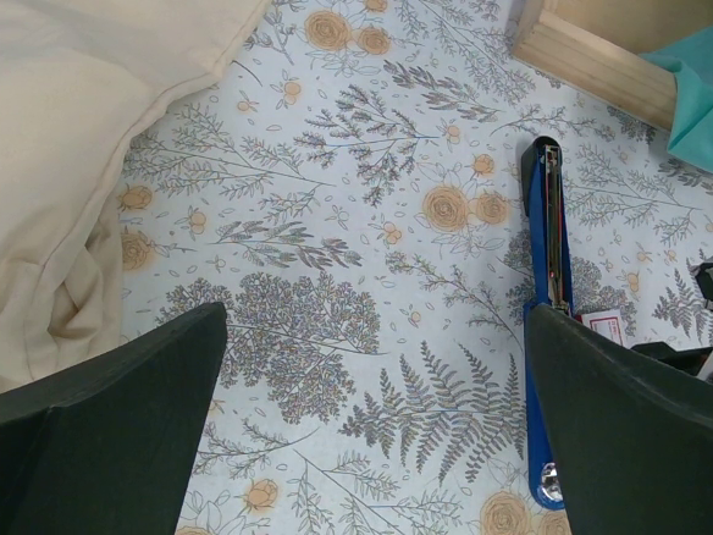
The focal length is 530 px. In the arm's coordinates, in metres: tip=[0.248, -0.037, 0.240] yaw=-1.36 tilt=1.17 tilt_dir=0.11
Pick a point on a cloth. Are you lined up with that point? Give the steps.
Cloth: pixel (38, 45)
Going straight down, the gripper lands at: (302, 366)
Gap right in the image ≈ -0.161 m
Gap up in the image ≈ 0.164 m
Image right, in the arm's axes = (cos(yaw), sin(yaw)) = (cos(-1.36), sin(-1.36)) = (0.209, -0.978)
Image up, in the arm's axes = (-sin(yaw), cos(yaw)) = (0.978, 0.209)
Move = gap right · image right + gap up · image up = -0.161 · (0.209, -0.978) + 0.164 · (0.978, 0.209) = (0.127, 0.192) m
Target = tip + move = (0.248, -0.037) + (0.127, 0.192) = (0.375, 0.155) m
Length of the move = √(0.127² + 0.192²) = 0.230 m
Lined up (within 0.02 m)? 0.230 ≥ 0.02, so no
